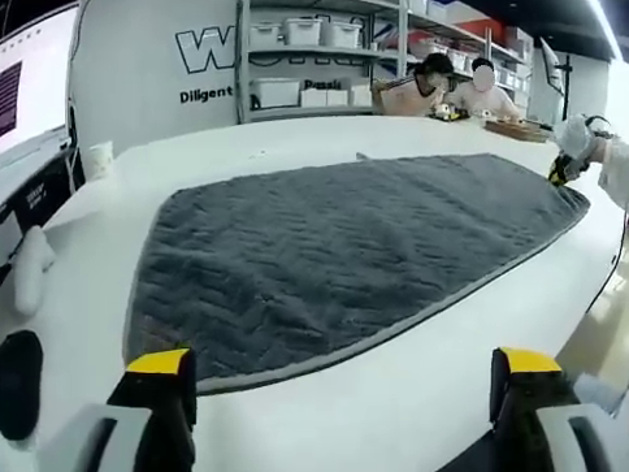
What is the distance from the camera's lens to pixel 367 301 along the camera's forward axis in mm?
183

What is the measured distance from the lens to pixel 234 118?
252.5 cm

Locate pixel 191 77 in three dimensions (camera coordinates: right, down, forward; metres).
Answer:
(-1.235, -1.522, 2.162)

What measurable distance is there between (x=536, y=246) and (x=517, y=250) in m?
0.034

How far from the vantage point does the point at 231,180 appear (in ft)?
1.335

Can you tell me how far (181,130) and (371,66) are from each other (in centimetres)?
222.0

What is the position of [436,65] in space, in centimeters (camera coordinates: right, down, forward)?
(75.3, -109.7, 138.6)

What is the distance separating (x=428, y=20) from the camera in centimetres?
212.7

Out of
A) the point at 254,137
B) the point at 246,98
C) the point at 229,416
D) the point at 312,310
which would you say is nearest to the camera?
the point at 229,416

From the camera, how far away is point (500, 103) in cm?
165.4

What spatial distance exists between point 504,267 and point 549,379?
174 millimetres

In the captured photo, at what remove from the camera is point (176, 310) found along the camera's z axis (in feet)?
0.577

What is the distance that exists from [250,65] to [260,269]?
2800 millimetres

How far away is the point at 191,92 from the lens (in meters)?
2.241

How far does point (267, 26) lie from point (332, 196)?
2310mm

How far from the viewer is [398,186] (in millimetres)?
369

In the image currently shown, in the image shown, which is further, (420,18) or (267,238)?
(420,18)

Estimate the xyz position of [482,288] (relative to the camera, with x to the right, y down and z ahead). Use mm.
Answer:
(135, 43, 190)

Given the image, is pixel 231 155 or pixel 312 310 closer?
pixel 312 310

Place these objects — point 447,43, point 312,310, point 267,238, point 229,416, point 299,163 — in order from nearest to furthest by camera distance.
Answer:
1. point 229,416
2. point 312,310
3. point 267,238
4. point 299,163
5. point 447,43

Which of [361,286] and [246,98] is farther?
[246,98]

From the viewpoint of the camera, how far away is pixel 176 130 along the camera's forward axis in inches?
92.45

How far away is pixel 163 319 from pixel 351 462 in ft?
0.492
